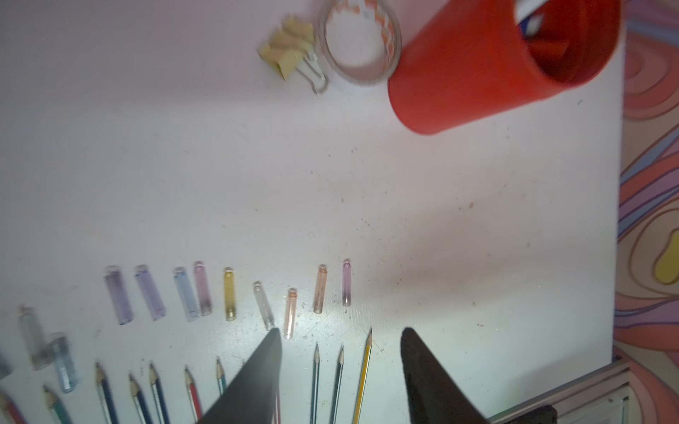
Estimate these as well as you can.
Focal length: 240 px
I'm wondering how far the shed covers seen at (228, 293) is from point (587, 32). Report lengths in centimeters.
~38.3 centimeters
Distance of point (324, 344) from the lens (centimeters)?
Close to 28.8 centimeters.
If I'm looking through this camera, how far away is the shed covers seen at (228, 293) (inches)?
10.0 inches, roughly.
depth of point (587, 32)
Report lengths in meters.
Maybe 0.183 meters.
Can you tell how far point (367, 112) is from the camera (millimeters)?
282 millimeters, roughly.
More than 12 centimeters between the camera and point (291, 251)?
Yes
